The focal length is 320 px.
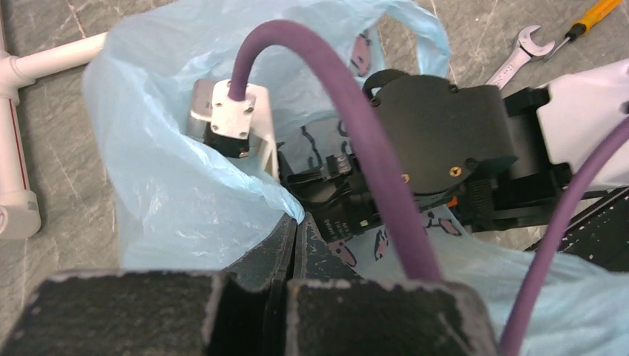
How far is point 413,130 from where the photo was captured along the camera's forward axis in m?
0.142

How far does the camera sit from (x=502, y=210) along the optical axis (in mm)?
199

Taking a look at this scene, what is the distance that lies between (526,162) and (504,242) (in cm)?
18.7

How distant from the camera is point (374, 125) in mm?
70

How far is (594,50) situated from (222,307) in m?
0.521

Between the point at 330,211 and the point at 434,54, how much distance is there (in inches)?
5.56

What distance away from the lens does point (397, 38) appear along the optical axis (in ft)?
1.296

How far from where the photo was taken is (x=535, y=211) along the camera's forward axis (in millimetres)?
195

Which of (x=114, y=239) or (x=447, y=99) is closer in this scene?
(x=447, y=99)

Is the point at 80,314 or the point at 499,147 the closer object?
the point at 80,314

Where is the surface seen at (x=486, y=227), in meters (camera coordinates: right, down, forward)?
(0.112, 0.031, 0.206)

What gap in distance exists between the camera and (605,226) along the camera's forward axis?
1.098ft

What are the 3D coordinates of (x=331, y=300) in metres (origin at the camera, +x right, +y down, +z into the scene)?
(0.002, 0.012, 0.032)

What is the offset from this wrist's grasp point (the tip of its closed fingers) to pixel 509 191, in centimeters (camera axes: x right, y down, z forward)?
(12.5, -1.0, 4.3)

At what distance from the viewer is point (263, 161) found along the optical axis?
0.172m

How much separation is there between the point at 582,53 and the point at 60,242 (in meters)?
0.647

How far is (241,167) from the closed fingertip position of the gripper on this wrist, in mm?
51

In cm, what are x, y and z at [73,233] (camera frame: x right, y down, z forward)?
(-26.9, 5.9, 35.4)

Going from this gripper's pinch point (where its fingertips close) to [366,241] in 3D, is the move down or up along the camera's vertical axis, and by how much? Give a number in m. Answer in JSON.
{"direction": "down", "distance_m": 0.039}

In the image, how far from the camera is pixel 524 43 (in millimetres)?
380

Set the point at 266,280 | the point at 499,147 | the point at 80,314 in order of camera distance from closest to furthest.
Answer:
the point at 80,314, the point at 266,280, the point at 499,147

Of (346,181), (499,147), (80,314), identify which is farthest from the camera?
(346,181)

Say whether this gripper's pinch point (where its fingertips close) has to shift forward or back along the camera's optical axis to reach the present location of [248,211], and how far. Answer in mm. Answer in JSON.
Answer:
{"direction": "forward", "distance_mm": 29}

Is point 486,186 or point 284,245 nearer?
point 284,245

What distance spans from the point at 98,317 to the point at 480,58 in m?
0.449

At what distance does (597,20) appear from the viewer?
1.241 feet

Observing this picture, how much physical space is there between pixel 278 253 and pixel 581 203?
0.390m
